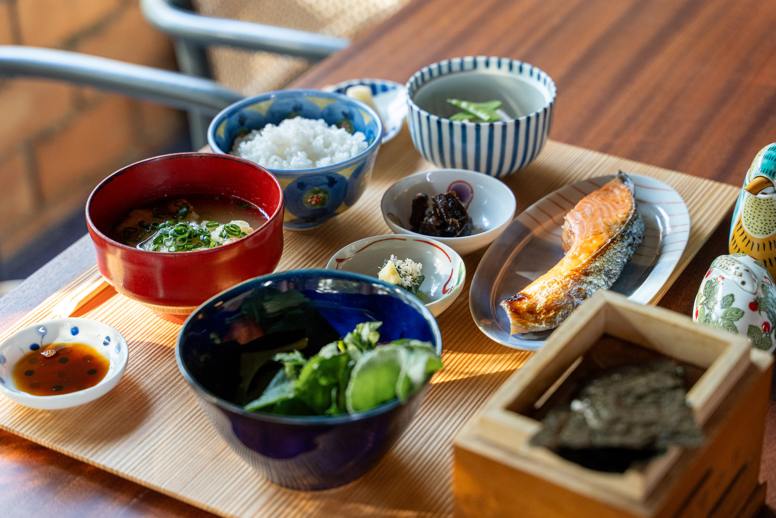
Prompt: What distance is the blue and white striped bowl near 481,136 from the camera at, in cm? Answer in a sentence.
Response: It's 79 cm away.

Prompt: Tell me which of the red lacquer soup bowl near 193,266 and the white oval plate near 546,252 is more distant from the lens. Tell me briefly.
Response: Looks like the white oval plate.

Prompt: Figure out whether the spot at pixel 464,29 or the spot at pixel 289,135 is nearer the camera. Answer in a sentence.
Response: It looks like the spot at pixel 289,135 is nearer.

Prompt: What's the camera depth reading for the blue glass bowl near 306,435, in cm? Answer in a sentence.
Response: It's roughly 55 cm from the lens.

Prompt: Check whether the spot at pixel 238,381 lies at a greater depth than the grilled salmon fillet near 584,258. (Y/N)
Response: N

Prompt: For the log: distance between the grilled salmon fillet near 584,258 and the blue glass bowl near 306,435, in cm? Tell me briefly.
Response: 25 cm

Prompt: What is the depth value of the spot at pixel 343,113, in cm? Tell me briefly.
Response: Roughly 82 cm.

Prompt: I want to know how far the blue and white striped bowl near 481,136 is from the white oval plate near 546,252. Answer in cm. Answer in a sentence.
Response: I'd say 10 cm.

